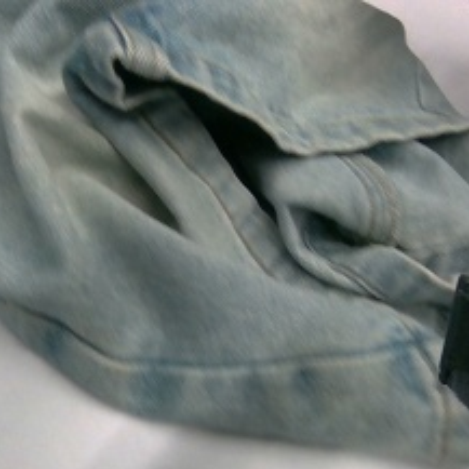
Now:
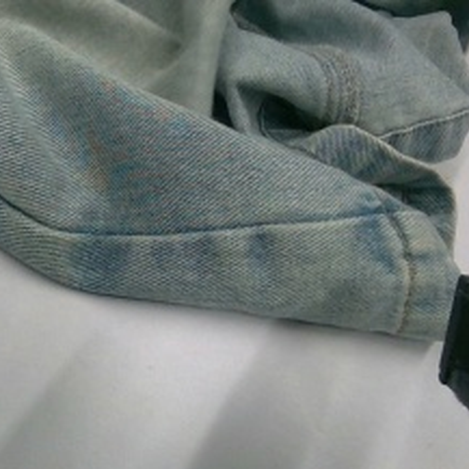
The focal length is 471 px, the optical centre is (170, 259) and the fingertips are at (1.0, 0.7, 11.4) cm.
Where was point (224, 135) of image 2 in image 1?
[266, 282]
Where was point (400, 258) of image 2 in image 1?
[433, 389]
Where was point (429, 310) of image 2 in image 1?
[466, 440]
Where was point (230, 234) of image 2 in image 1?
[274, 368]
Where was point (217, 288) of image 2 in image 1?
[263, 418]
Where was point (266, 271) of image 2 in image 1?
[309, 403]
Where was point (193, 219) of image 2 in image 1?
[240, 353]
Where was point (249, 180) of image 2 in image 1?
[290, 320]
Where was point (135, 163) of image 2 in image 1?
[186, 302]
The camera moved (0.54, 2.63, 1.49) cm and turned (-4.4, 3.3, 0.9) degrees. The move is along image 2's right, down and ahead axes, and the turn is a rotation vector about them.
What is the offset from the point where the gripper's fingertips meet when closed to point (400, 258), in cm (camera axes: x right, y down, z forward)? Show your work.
In image 1: (433, 389)
Lens distortion: small
Without the rotation = (433, 389) rotated by (4.4, -3.3, -0.9) degrees = (396, 344)
Shift in y = 344 − 258 = 86 px
Pixels from centre = 344 − 259 = 85 px
Depth = (focal length × move down − pixels from centre × move ahead) ÷ shift = (471 × 2.63 − 85 × 1.49) ÷ 86 = (1238.73 − 126.65) ÷ 86 = 1112.08 ÷ 86 = 12.9 cm
Right of the camera = (x − centre x) × depth ÷ focal length = (400 − 170) × 12.9 ÷ 471 = 6.3 cm
Down from the camera = (y − centre y) × depth ÷ focal length = (258 − 259) × 12.9 ÷ 471 = 0.0 cm
Offset = (right, down, depth) − fingertips = (6.3, 0.0, 12.9) − (1.0, 0.7, 11.4) = (5.3, -0.7, 1.5) cm
Between the fingers? no
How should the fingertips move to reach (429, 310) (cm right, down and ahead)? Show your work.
In image 1: (466, 440)
Lens distortion: small
Without the rotation = (466, 440) rotated by (4.4, -3.3, -0.9) degrees = (425, 390)
Shift in y = 390 − 310 = 80 px
Pixels from centre = 390 − 259 = 131 px
Depth = (focal length × move down − pixels from centre × move ahead) ÷ shift = (471 × 2.63 − 131 × 1.49) ÷ 80 = (1238.73 − 195.19) ÷ 80 = 1043.54 ÷ 80 = 13.0 cm
Right of the camera = (x − centre x) × depth ÷ focal length = (429 − 170) × 13.0 ÷ 471 = 7.1 cm
Down from the camera = (y − centre y) × depth ÷ focal length = (310 − 259) × 13.0 ÷ 471 = 1.4 cm
Offset = (right, down, depth) − fingertips = (7.1, 1.4, 13.0) − (1.0, 0.7, 11.4) = (6.1, 0.7, 1.6) cm
Between the fingers? no
